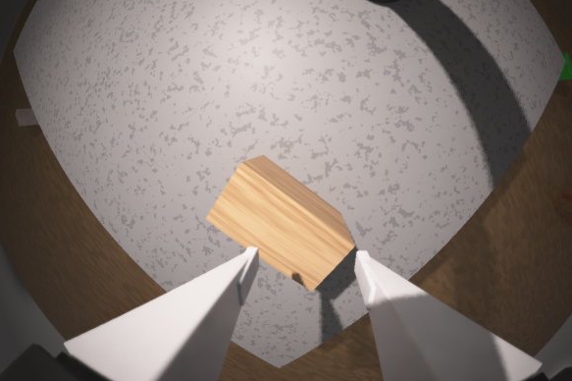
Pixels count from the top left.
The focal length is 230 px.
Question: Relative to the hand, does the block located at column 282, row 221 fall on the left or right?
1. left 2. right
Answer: 1

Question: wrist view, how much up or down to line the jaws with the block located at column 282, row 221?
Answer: 3 millimetres up

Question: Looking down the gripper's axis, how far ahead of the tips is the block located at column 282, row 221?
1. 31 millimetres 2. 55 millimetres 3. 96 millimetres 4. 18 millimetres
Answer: 2

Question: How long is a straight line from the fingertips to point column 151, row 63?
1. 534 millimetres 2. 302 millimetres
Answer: 2

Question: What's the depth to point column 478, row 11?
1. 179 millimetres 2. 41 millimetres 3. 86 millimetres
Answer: 1

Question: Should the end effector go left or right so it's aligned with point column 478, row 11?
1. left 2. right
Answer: 2

